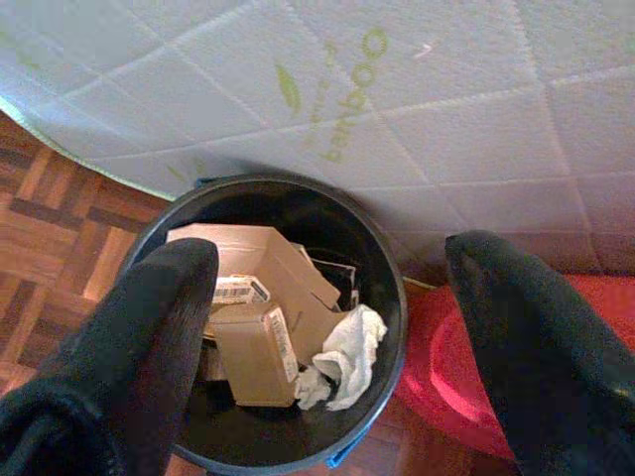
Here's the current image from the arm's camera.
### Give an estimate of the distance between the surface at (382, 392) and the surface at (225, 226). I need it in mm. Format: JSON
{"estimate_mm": 235}

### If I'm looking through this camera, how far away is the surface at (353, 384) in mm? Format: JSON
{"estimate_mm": 391}

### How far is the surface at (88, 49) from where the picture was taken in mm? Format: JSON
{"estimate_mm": 285}

